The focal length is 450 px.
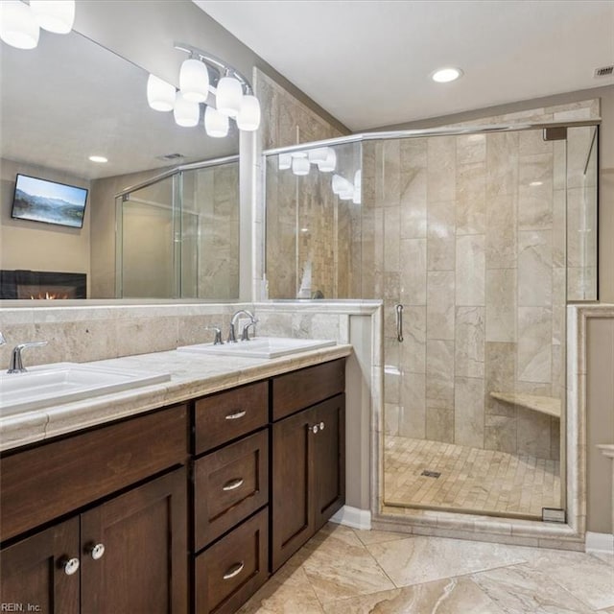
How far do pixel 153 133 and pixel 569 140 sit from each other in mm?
2020

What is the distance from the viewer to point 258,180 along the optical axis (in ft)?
8.59

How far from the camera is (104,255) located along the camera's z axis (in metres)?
1.70

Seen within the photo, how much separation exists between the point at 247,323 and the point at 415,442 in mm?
1599

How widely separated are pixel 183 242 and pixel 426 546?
1.80 metres

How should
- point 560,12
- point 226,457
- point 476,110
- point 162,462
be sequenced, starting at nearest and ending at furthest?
1. point 162,462
2. point 226,457
3. point 560,12
4. point 476,110

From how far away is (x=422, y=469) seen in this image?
2814 mm

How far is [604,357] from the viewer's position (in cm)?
207

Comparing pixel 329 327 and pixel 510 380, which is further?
pixel 510 380

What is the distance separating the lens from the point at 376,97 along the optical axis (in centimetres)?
315

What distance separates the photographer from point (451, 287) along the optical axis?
10.7ft

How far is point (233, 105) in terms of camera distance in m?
2.23

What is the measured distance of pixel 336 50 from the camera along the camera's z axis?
2.53 meters

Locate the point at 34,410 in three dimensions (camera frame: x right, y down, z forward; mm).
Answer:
(-540, 204, 900)

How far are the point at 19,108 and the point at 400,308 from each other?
233cm

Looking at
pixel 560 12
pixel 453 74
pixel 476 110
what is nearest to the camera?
pixel 560 12

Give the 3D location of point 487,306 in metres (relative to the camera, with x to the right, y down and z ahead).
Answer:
(1.26, 0.00, 3.17)

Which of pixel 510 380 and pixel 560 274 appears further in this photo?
pixel 510 380

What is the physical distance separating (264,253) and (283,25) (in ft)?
3.83

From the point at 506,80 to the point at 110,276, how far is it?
267cm

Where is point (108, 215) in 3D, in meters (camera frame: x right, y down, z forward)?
(-0.75, -0.34, 1.71)

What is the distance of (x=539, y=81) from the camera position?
115 inches

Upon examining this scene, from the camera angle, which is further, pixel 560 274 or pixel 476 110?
pixel 476 110
